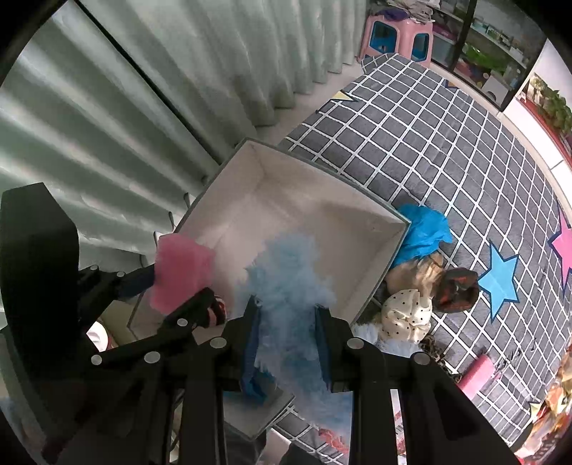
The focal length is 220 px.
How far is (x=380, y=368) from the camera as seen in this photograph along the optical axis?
62 mm

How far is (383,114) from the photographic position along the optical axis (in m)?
0.311

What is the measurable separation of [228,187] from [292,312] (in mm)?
187

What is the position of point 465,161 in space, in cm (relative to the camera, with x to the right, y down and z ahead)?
(31.2, -14.6, 27.4)

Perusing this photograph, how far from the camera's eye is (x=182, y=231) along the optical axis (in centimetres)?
22.5

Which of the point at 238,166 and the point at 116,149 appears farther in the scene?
the point at 116,149

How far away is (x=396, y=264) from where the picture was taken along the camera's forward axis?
243 millimetres

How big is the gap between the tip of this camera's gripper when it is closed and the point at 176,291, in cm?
9.2

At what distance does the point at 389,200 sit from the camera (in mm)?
286

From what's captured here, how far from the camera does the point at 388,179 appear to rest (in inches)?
11.47

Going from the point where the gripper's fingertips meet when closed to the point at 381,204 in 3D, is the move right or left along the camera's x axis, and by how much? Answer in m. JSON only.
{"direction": "right", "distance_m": 0.087}

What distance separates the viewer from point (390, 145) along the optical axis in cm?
30.1

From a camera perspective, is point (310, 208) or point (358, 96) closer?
point (310, 208)

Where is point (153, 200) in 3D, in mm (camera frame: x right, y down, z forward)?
(-545, -179, 760)

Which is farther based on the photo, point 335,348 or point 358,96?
point 358,96

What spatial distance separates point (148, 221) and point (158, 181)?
180 mm

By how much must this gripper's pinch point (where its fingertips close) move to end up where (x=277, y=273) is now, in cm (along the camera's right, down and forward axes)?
(-0.7, -1.9, 0.5)

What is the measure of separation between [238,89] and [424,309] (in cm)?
89.8

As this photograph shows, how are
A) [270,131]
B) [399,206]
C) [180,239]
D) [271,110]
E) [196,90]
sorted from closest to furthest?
[180,239], [399,206], [196,90], [271,110], [270,131]

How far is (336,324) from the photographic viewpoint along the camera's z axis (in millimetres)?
95

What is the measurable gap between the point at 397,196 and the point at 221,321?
0.297 m

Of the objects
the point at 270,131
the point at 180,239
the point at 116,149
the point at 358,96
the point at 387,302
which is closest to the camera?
the point at 180,239

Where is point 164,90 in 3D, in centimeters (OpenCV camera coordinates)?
(-36.7, -45.7, 45.7)

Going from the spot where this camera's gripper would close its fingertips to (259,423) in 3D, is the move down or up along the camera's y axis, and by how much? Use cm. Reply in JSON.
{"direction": "down", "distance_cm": 15.9}

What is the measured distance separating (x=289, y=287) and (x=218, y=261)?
202mm

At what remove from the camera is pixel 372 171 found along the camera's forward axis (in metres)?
0.298

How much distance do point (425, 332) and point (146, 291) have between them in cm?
33.4
